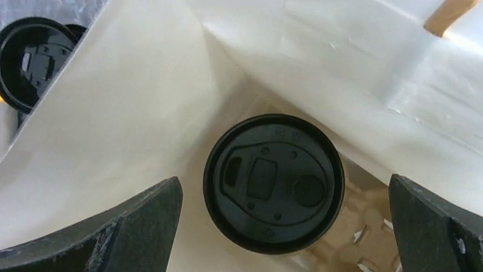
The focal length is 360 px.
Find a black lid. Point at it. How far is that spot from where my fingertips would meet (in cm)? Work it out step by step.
Where the fingertips would meet: at (283, 186), depth ~ 14.9 cm
Black lid: at (32, 48), depth ~ 34.2 cm
Forward = object depth - fingertip depth = 34.2 - 14.9 = 19.3 cm
Right of the fingertips ~ -24.1 cm
Down from the fingertips ~ -10.6 cm
Straight-line distance = sqrt(forward**2 + right**2 + down**2) = sqrt(19.3**2 + (-24.1)**2 + (-10.6)**2) = 32.6 cm
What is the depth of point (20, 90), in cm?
33.9
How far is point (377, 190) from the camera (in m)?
0.297
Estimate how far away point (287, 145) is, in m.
0.220
